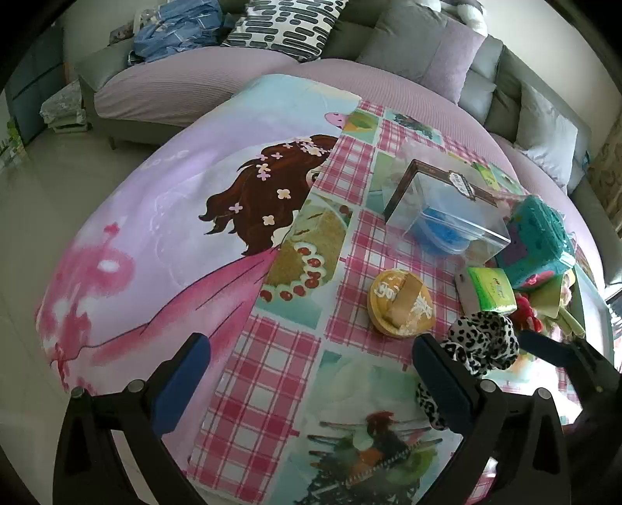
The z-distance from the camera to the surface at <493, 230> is 6 in.
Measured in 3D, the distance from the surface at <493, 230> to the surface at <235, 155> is 10 in.
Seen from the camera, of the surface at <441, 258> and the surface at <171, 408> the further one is the surface at <441, 258>.
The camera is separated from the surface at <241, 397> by 5 in.
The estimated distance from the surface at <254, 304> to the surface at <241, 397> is 2 in.
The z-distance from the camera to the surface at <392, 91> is 19 in.
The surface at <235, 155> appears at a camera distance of 8 in.
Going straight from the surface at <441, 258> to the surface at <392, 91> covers 22 in.
